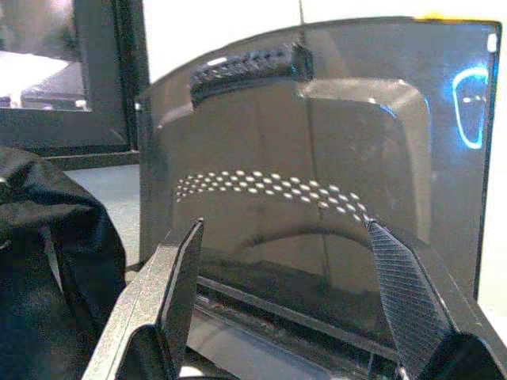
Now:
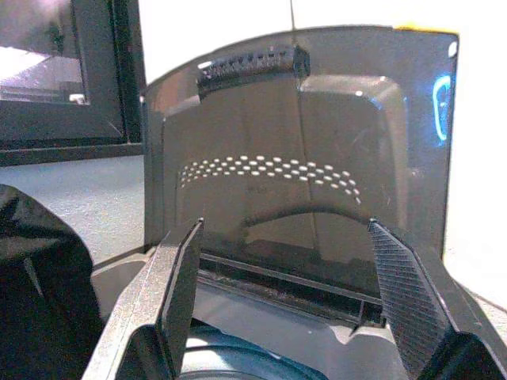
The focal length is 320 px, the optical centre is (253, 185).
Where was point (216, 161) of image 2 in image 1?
[211, 176]
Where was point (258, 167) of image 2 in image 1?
[256, 184]
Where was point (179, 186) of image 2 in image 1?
[174, 200]
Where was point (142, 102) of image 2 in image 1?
[137, 109]
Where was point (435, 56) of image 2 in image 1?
[468, 53]
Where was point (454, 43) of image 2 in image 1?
[493, 36]
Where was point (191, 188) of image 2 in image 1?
[186, 203]
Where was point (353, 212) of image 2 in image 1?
[363, 238]
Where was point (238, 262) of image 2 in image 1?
[235, 288]
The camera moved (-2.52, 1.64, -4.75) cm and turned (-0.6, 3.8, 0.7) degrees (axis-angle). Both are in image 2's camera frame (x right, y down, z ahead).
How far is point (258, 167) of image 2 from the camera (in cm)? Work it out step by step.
In image 1: (256, 184)
Lens distortion: small
Without the rotation = (256, 184) rotated by (0.6, -3.8, -0.7) degrees = (235, 181)
Disparity in x = 235 - 258 = -23 px
Pixels from centre = 235 - 253 = -18 px
Depth = (focal length × move right - pixels from centre × move ahead) / disparity = (320 × (-2.52) - (-18) × (-4.75)) / (-23) = (-806.4 - 85.5) / (-23) = -891.9 / (-23) = 38.8 cm
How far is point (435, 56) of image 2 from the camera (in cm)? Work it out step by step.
In image 1: (468, 53)
Lens distortion: small
Without the rotation = (468, 53) rotated by (0.6, -3.8, -0.7) degrees = (438, 52)
Disparity in y = 52 - 56 = -4 px, too small to triangulate
Depth by eye ≈ 26.3 cm
